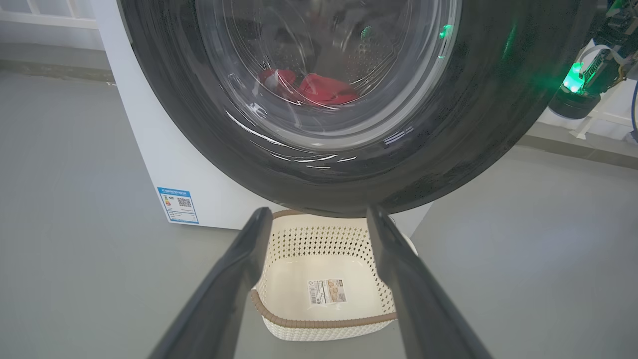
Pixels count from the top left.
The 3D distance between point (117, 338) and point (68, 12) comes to 128.7 centimetres.
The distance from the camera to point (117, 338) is 38.2 centimetres.
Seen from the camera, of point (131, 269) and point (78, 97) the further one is point (78, 97).
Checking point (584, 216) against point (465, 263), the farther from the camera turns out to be point (584, 216).
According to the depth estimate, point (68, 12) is 89.9 centimetres from the camera.
